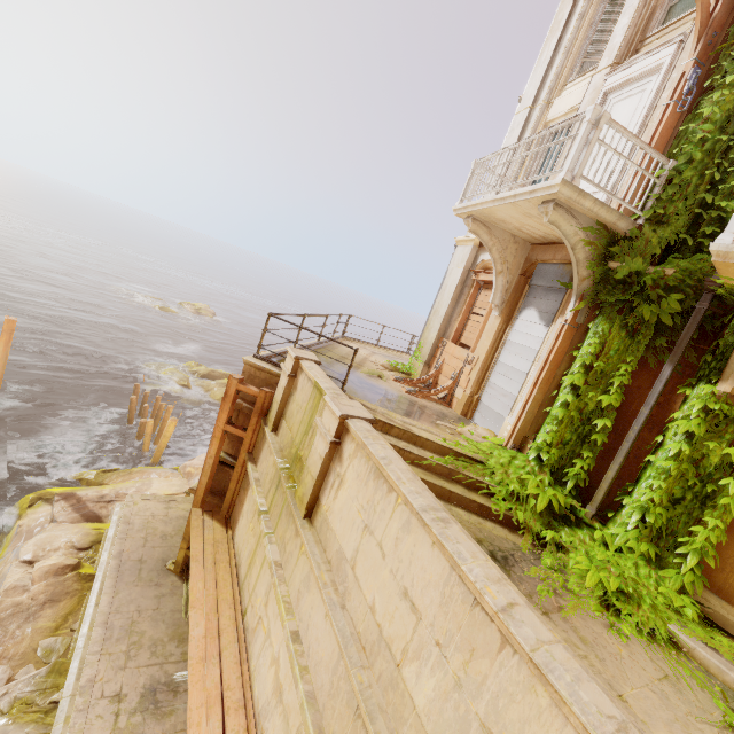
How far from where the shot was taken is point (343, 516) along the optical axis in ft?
13.6

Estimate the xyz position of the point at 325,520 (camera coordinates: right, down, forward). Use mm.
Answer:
(-513, 1877, 4500)

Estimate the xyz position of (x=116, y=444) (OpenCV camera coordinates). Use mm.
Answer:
(-12173, 3761, 17828)

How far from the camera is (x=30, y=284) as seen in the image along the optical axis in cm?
3669

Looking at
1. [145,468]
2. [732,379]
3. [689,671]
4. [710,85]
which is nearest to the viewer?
[689,671]

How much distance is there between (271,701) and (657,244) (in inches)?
338

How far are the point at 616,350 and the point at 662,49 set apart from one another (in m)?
5.91

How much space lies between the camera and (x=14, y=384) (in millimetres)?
19500

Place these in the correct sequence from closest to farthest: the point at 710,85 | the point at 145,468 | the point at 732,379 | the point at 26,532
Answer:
the point at 732,379, the point at 710,85, the point at 26,532, the point at 145,468

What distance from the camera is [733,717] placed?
145 inches

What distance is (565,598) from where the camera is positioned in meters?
4.57

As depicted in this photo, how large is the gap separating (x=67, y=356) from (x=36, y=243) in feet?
161

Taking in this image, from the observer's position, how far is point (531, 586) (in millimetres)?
4578

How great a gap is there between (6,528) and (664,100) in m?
19.1

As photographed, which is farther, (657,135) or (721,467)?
(657,135)

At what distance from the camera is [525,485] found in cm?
625

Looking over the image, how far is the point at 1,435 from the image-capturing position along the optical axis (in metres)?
15.7

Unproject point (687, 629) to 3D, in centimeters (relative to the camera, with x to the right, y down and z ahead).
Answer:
(402, 328, 460)

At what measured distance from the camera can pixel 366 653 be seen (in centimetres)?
329

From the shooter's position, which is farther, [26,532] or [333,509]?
[26,532]

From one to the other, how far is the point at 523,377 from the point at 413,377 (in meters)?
4.34

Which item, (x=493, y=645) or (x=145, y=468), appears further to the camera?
(x=145, y=468)

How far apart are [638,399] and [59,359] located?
3044 cm
